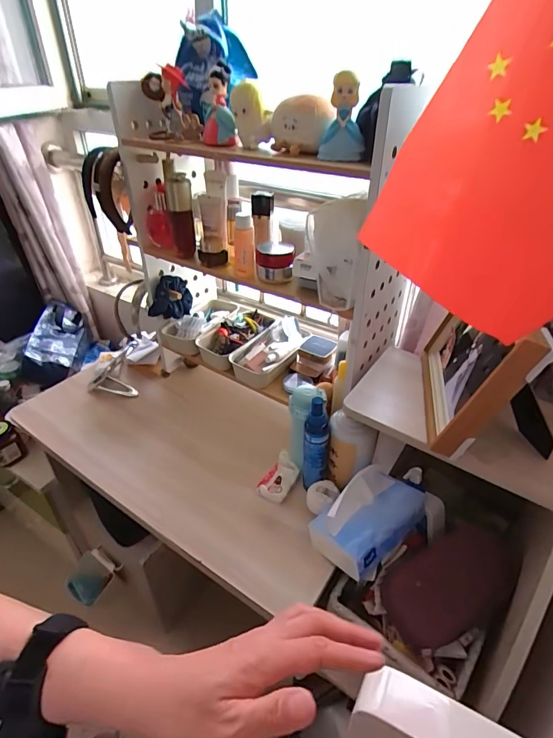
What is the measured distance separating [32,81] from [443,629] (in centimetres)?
163.5

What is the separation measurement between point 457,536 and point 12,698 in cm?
57.2

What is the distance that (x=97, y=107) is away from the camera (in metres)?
1.330

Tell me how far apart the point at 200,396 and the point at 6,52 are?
41.98 inches

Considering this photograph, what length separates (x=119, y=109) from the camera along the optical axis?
717mm

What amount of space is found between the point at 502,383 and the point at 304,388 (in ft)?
1.081

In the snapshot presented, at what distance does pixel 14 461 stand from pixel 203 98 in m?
1.016

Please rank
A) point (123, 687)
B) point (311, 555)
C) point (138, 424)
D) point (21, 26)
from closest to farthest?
point (123, 687) → point (311, 555) → point (138, 424) → point (21, 26)

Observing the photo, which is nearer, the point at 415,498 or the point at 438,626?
the point at 438,626

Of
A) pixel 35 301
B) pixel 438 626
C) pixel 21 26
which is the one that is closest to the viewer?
pixel 438 626

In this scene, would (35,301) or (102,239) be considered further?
(35,301)

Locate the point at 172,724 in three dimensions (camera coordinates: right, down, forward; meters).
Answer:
(-0.064, 0.219, 0.249)

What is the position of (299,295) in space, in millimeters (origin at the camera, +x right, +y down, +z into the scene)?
(39, -122, 673)

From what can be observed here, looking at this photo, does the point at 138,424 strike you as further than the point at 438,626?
Yes

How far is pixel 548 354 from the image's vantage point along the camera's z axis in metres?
0.419

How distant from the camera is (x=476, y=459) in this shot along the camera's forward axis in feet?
1.756

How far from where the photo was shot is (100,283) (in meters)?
1.533

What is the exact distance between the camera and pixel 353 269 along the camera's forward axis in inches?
23.24

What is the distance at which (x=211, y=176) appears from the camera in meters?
0.765

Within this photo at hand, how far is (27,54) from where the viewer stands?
1185 mm

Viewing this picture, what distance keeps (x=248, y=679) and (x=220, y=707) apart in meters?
0.021

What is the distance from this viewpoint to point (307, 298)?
0.669m

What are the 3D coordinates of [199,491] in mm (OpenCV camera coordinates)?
(-144, 228, 749)
